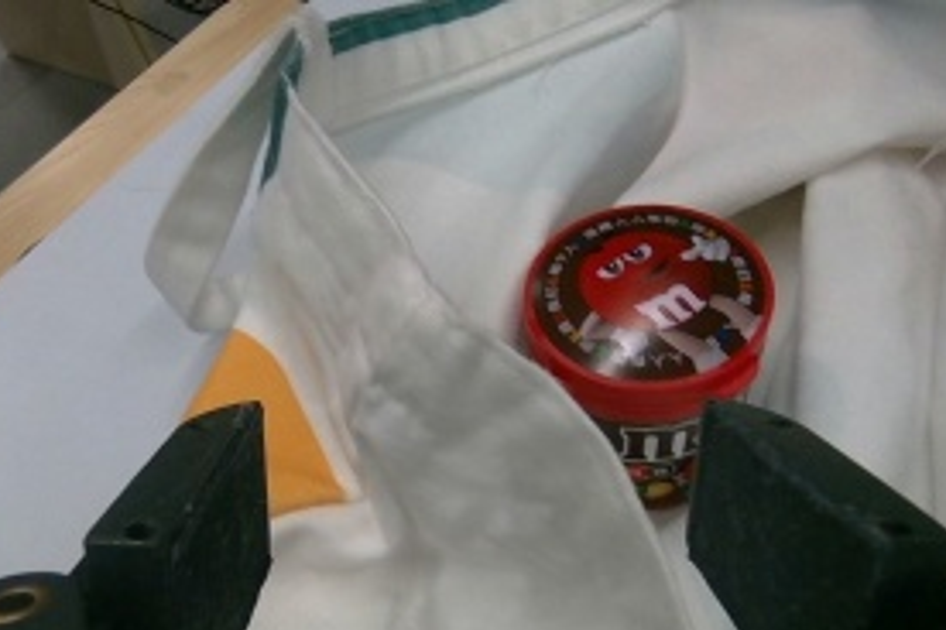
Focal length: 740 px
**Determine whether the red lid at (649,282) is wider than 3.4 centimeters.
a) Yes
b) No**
a)

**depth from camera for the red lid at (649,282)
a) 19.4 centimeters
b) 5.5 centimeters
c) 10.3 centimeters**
a)

